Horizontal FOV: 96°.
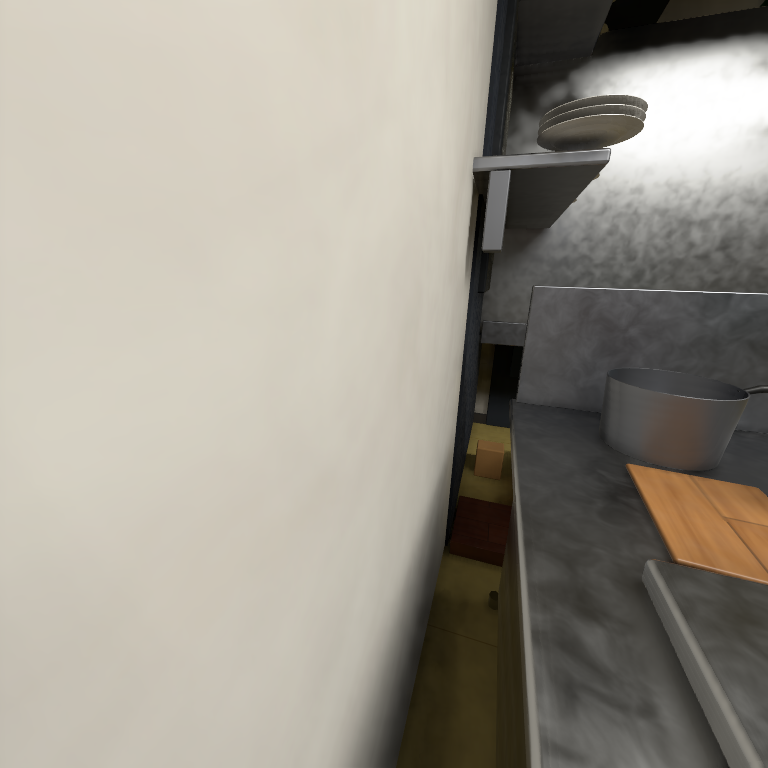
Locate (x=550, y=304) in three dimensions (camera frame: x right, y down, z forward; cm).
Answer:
(53.3, -25.4, 110.8)

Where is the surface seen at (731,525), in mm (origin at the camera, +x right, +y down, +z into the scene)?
(612, 249, 610)

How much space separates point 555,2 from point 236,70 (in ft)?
7.030

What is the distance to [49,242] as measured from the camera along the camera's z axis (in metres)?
0.099

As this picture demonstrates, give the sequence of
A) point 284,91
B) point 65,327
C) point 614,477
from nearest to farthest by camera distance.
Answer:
1. point 65,327
2. point 284,91
3. point 614,477

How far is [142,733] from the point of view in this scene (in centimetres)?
14.8

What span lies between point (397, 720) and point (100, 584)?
111.1cm

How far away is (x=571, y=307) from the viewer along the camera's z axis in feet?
3.583

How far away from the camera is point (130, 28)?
0.112 metres

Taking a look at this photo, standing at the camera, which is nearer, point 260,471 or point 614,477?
point 260,471

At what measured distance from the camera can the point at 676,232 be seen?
190.6cm

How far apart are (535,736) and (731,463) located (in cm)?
88.8

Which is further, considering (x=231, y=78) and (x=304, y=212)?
(x=304, y=212)

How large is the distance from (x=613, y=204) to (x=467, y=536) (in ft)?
6.555

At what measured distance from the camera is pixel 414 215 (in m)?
0.469

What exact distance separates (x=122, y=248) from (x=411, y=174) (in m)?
0.402

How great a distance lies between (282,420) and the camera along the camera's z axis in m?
0.222

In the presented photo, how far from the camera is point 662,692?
0.368 metres

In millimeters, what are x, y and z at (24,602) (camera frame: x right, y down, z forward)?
(-107, 65, 103)

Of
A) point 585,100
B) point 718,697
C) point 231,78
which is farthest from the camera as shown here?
point 585,100

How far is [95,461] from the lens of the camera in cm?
11.7

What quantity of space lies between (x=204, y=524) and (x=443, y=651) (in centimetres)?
147.2

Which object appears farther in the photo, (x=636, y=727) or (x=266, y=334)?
(x=636, y=727)
